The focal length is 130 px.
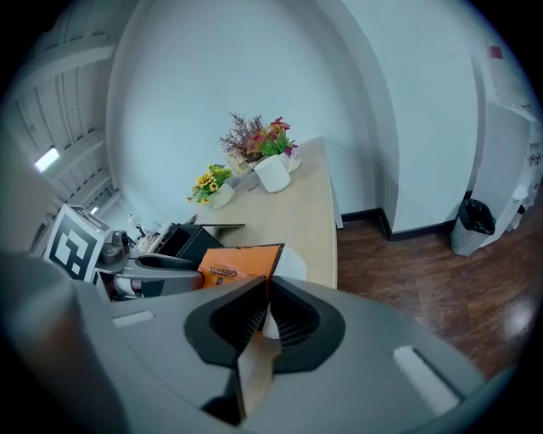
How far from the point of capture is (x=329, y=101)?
1.688 feet

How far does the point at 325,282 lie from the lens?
0.478 ft

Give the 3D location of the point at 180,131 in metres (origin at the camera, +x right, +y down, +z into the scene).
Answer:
(-0.787, -0.722, 0.855)

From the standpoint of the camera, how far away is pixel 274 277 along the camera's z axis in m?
0.102

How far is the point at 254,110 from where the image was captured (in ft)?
2.139

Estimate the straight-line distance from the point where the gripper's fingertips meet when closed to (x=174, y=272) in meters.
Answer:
0.114

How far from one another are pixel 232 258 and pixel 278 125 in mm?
435

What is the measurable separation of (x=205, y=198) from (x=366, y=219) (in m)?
1.173

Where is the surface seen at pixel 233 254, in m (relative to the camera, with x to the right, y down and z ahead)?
(-0.045, 0.047, 0.146)

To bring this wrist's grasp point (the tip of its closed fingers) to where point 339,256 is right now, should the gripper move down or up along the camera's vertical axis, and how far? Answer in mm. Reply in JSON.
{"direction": "down", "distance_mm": 258}

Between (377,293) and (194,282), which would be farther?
(377,293)

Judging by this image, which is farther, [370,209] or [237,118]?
[370,209]

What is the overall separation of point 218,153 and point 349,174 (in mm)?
981

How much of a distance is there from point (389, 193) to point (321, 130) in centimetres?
57.6

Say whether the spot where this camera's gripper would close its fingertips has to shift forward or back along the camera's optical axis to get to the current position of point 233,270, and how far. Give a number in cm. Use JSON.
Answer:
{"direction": "forward", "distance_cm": 2.8}

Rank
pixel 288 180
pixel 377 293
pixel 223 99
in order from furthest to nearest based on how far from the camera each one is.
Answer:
1. pixel 223 99
2. pixel 377 293
3. pixel 288 180

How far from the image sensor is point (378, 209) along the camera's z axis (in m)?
0.847

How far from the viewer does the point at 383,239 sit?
760 mm

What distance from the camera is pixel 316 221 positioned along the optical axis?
0.226 m

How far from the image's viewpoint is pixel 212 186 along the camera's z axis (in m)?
0.487

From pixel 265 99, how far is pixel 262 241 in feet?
2.615

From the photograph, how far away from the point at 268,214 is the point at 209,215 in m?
0.386

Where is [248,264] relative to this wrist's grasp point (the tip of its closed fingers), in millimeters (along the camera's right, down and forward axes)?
(-18, 0, 24)

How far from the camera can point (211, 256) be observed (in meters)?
0.160

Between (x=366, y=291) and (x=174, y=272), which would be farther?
(x=366, y=291)

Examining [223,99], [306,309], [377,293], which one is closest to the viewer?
[306,309]

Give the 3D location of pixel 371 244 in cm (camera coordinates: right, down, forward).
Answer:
(73.6, 21.8, 79.4)
